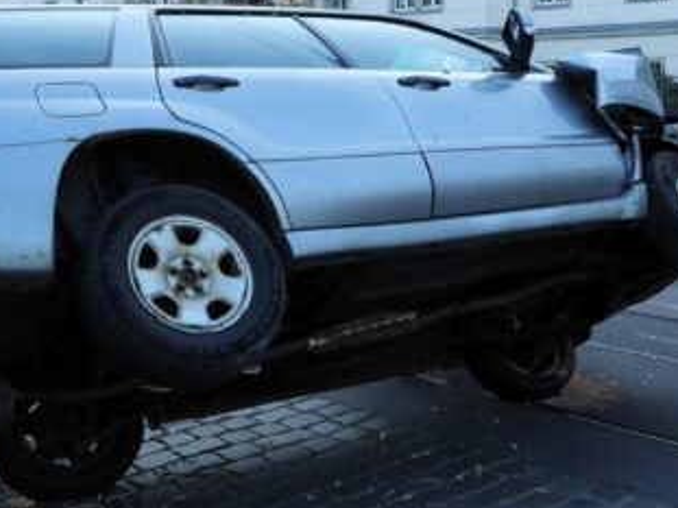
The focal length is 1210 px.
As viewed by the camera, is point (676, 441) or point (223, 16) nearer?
point (223, 16)

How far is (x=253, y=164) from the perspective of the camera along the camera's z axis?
401cm

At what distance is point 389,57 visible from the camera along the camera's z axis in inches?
193

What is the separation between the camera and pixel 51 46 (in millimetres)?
4124

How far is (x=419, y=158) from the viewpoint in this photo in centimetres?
444

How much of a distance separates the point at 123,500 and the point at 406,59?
6.96 feet

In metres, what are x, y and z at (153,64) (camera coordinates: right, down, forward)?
(-0.64, -0.66, 4.18)

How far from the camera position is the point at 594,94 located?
17.1 feet

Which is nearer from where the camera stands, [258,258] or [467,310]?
[258,258]

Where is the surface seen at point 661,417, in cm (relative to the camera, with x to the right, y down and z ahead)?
(161, 82, 601)

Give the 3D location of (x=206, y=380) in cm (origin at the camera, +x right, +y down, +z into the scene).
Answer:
(-40, 38, 362)

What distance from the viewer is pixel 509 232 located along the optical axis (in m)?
4.65

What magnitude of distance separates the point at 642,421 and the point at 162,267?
10.2ft

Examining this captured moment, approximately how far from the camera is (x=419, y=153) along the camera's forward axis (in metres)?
4.45

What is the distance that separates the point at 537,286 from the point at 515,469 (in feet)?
2.58

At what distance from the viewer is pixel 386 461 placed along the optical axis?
17.4 feet

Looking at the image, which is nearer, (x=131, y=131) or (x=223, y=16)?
(x=131, y=131)

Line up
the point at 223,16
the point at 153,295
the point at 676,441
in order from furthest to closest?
the point at 676,441 → the point at 223,16 → the point at 153,295

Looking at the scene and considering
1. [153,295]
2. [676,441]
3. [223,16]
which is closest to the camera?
[153,295]

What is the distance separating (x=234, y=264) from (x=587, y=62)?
2.24 meters

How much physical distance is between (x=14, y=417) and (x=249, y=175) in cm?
116

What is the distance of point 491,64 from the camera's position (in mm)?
5271

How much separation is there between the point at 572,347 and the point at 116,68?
122 inches
